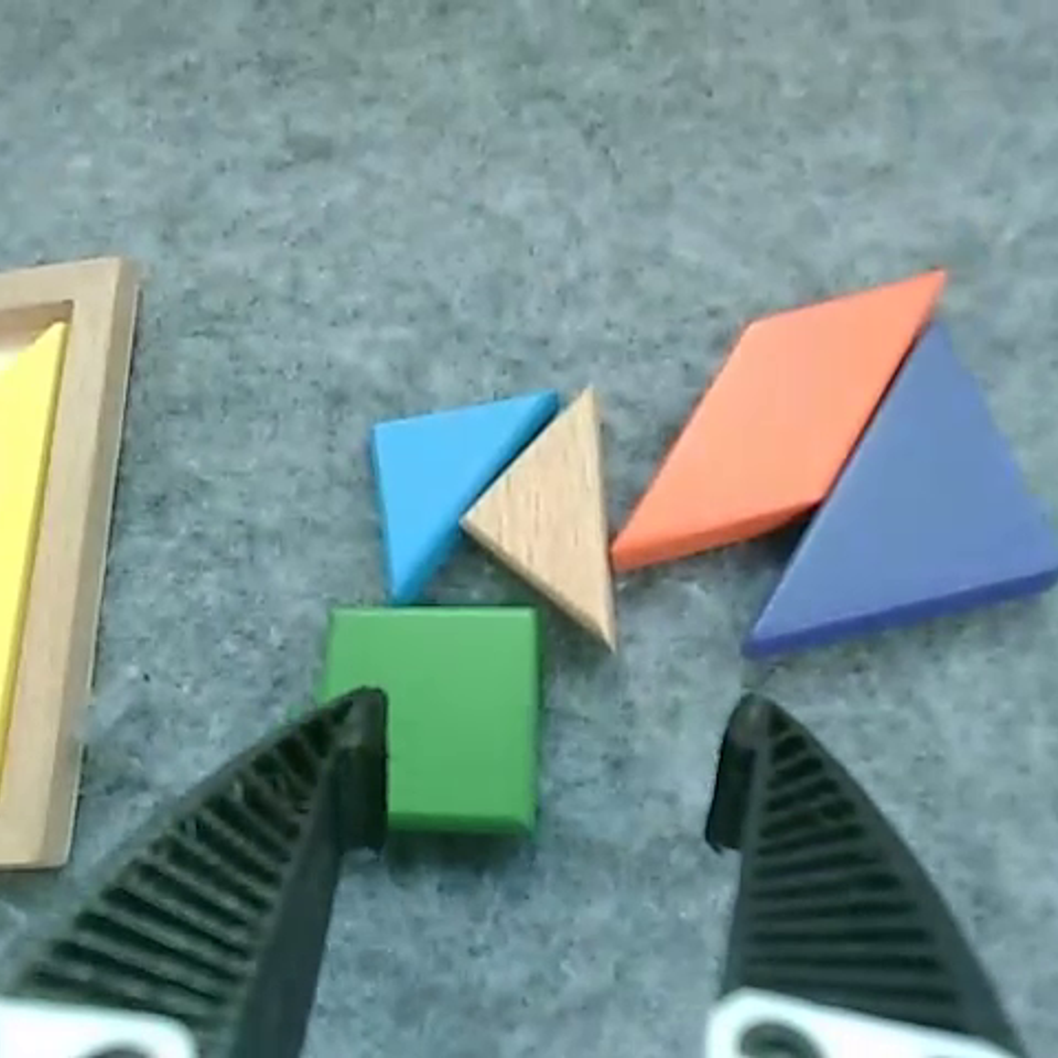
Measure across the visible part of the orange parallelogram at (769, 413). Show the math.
True size ≈ 2.4 cm
Edge pixels: (715, 380), (843, 459)
Size in the image = √((843 − 715)² + (459 − 380)²) = 150 px
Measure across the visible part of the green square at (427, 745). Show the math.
True size ≈ 3.4 cm
Edge pixels: (426, 826), (431, 606)
Size in the image = √((431 − 426)² + (826 − 606)²) = 220 px
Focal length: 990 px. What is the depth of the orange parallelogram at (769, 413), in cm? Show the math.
Distance from the camera = focal length × true size ÷ size in the image = 990 × 2.4 ÷ 150 = 15.8 cm
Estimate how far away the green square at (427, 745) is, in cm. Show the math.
Distance from the camera = focal length × true size ÷ size in the image = 990 × 3.4 ÷ 220 = 15.3 cm
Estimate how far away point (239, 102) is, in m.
0.229
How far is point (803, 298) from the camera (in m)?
0.179
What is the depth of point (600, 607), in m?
0.154
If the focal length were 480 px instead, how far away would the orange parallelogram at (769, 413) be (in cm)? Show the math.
Distance from the camera = focal length × true size ÷ size in the image = 480 × 2.4 ÷ 150 = 7.7 cm
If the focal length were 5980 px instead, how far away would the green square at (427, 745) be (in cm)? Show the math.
Distance from the camera = focal length × true size ÷ size in the image = 5980 × 3.4 ÷ 220 = 92.4 cm
